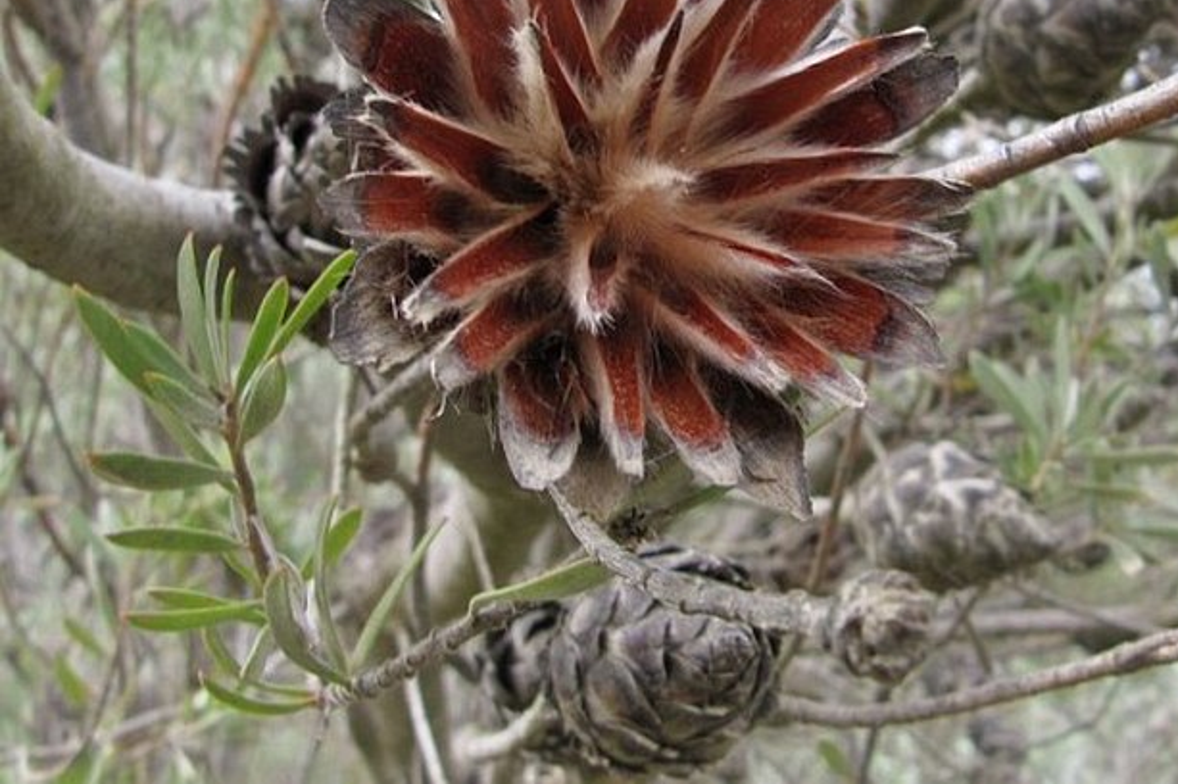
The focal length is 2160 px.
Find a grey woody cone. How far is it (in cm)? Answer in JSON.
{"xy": [658, 677], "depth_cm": 23.6}
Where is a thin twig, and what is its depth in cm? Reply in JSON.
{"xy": [696, 587], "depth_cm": 18.4}
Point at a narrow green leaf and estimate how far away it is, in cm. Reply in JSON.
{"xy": [323, 590], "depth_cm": 21.9}
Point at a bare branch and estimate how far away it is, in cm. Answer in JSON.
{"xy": [419, 656], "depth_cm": 20.8}
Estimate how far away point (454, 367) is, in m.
0.192
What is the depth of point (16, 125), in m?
0.232
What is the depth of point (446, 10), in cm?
19.7
